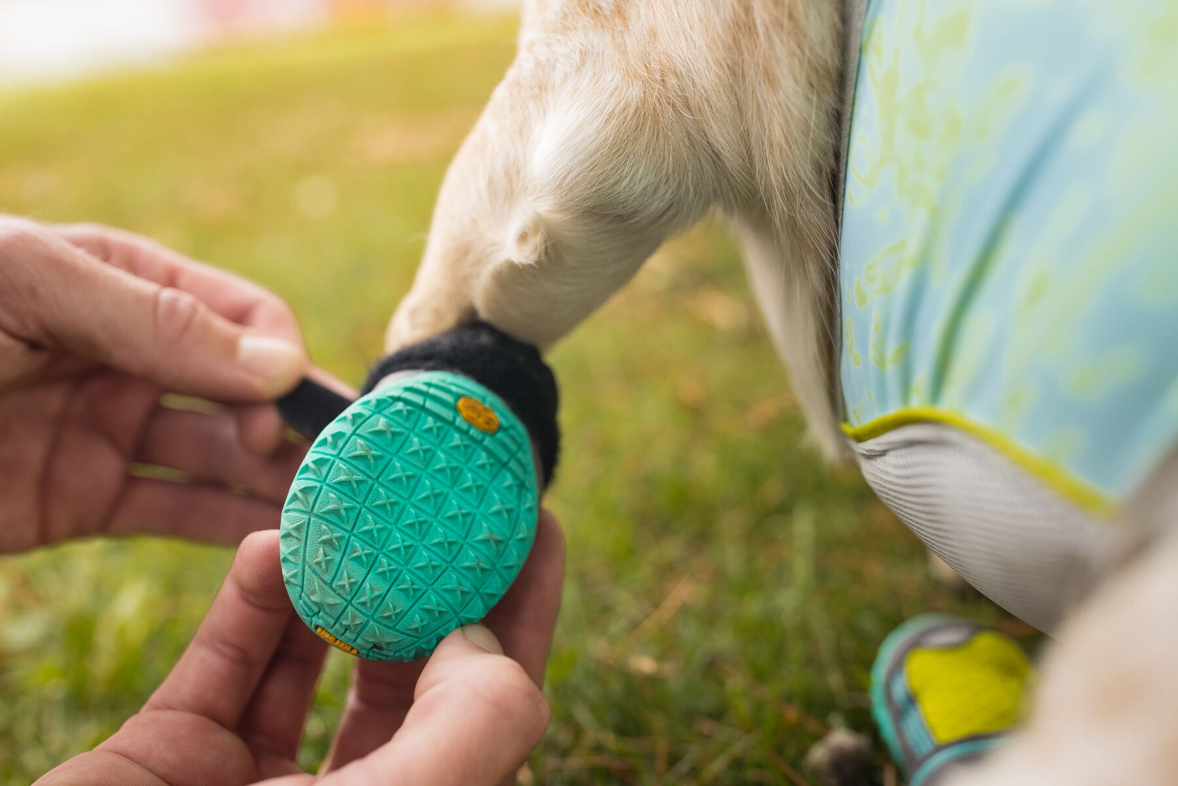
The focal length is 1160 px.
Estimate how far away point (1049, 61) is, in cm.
21.8
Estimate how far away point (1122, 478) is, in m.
0.208
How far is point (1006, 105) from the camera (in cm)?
22.2
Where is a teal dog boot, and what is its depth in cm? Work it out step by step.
Location: (419, 492)
Endpoints: (332, 644), (509, 337)
Span in pixels = √((509 - 332)² + (644 - 337)²) = 354 px
Actual span ≈ 9.0 cm
Depth = focal length × actual span / span in pixels = 1160 × 9.0 / 354 = 29.5 cm
